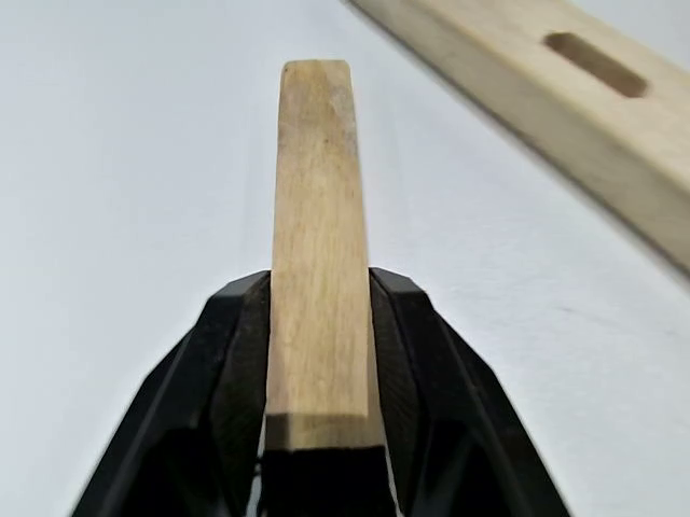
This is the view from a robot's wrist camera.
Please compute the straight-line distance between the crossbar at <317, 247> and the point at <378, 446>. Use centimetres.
5.4 centimetres
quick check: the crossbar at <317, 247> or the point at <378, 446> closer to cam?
the point at <378, 446>
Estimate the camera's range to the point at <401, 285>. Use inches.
3.2 inches
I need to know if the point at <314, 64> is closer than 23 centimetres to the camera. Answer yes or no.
yes
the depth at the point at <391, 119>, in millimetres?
128 millimetres
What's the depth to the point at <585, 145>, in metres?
0.098 metres
